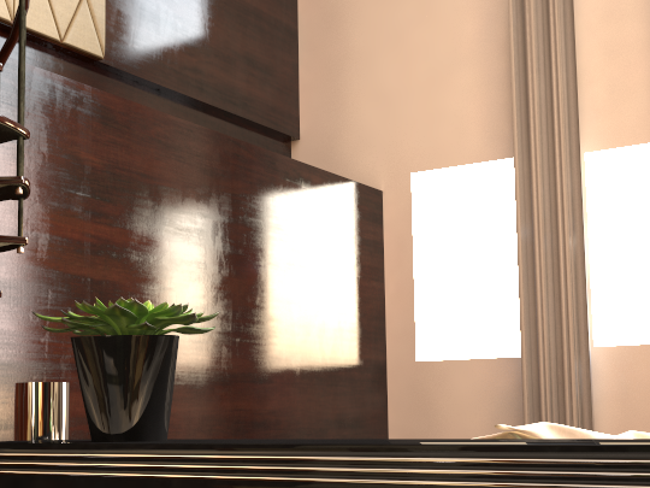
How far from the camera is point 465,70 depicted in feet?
20.9

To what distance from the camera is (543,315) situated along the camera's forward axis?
582 centimetres

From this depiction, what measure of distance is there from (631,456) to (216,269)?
4.08 meters

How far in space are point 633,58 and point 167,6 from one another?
8.31 ft

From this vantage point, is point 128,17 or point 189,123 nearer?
point 189,123

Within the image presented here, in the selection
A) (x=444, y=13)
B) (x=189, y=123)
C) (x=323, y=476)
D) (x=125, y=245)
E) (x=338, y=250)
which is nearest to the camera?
(x=323, y=476)

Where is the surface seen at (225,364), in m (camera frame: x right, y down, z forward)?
(-0.47, 0.57, 5.01)

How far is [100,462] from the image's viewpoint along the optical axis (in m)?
1.37

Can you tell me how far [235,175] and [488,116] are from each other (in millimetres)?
1768

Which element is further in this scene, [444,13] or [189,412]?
[444,13]

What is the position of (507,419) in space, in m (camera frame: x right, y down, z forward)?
(1.01, 0.98, 5.96)

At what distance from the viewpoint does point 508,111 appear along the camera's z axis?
6199 mm

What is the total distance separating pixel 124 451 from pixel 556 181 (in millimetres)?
4819

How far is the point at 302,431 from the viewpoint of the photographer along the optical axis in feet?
18.1

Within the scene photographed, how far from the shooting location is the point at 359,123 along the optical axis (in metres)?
6.71

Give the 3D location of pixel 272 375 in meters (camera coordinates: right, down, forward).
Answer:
(-0.26, 0.66, 5.34)

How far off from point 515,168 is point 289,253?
1399 mm

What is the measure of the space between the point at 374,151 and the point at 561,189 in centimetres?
126

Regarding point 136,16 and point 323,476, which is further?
point 136,16

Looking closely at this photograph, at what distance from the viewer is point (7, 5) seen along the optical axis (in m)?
4.82

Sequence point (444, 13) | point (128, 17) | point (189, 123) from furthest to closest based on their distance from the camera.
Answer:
point (444, 13) > point (128, 17) > point (189, 123)

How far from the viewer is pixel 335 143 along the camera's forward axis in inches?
267

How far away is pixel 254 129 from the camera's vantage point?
6608 millimetres
